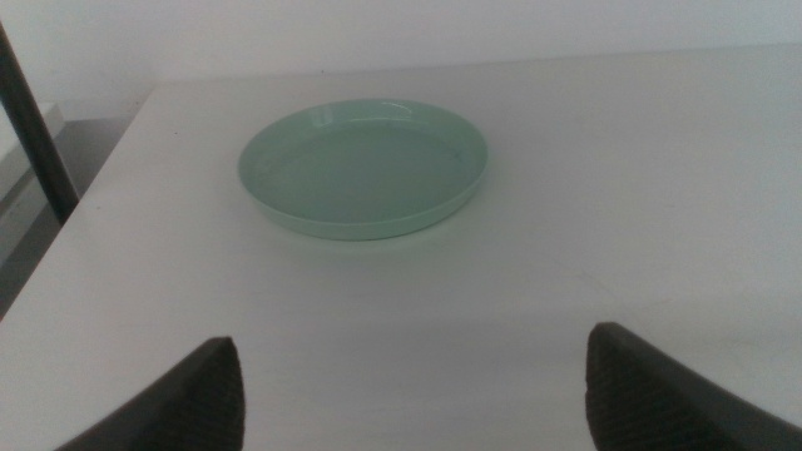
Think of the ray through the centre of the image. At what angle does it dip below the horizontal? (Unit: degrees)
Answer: About 35°.
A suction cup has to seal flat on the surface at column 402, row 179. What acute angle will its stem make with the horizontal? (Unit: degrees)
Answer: About 89°.
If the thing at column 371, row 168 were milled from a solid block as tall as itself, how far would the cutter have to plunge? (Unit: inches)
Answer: About 0.6 inches.
